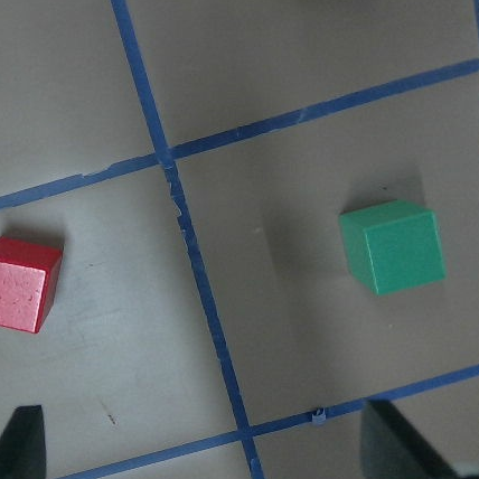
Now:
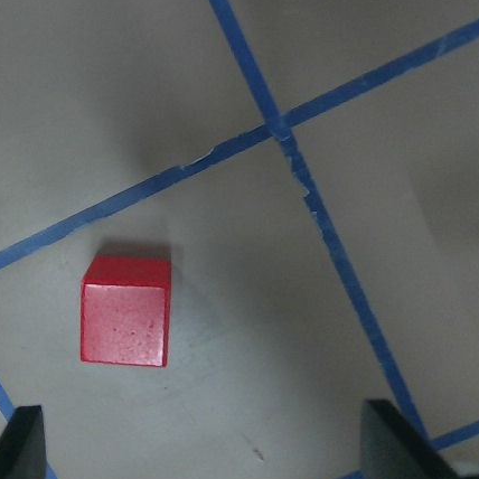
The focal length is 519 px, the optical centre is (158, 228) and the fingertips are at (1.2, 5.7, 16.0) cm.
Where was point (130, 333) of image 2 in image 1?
[12, 302]
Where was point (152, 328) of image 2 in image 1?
[31, 301]
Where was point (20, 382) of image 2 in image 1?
out of view
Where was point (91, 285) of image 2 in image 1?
out of view
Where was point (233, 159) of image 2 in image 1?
[125, 177]
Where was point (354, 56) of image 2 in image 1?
[233, 111]
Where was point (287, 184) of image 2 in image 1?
[165, 204]
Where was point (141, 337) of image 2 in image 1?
[20, 307]
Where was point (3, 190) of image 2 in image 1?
out of view
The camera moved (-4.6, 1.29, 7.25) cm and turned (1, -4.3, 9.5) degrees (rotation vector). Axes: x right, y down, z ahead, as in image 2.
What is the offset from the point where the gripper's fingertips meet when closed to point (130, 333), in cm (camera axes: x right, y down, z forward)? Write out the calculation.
In image 1: (12, 302)
Lens distortion: small
With the camera's turn undone = (12, 302) rotated by (-1, 4.3, -9.5) degrees = (67, 329)
Disparity in x = 67 − 130 = -63 px
Pixels from centre = 67 − 158 = -91 px
Depth = (focal length × move right − pixels from centre × move ahead) / disparity = (519 × (-4.6) − (-91) × 7.25) / (-63) = (-2387.4 − (-659.75)) / (-63) = -1727.65 / (-63) = 27.4 cm
Right of the camera = (x − centre x) × depth / focal length = (130 − 158) × 27.4 / 519 = -1.5 cm
Down from the camera = (y − centre y) × depth / focal length = (333 − 228) × 27.4 / 519 = 5.5 cm
From the fingertips = (right, down, depth) − fingertips = (-1.5, 5.5, 27.4) − (1.2, 5.7, 16.0) = (-2.7, -0.2, 11.4) cm
Between the fingers? no
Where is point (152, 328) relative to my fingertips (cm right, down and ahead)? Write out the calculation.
In image 1: (31, 301)
Lens distortion: small
With the camera's turn undone = (31, 301) rotated by (-1, 4.3, -9.5) degrees = (85, 326)
Disparity in x = 85 − 152 = -67 px
Pixels from centre = 85 − 158 = -73 px
Depth = (focal length × move right − pixels from centre × move ahead) / disparity = (519 × (-4.6) − (-73) × 7.25) / (-67) = (-2387.4 − (-529.25)) / (-67) = -1858.15 / (-67) = 27.7 cm
Right of the camera = (x − centre x) × depth / focal length = (152 − 158) × 27.7 / 519 = -0.3 cm
Down from the camera = (y − centre y) × depth / focal length = (328 − 228) × 27.7 / 519 = 5.3 cm
From the fingertips = (right, down, depth) − fingertips = (-0.3, 5.3, 27.7) − (1.2, 5.7, 16.0) = (-1.5, -0.4, 11.7) cm
Between the fingers? no
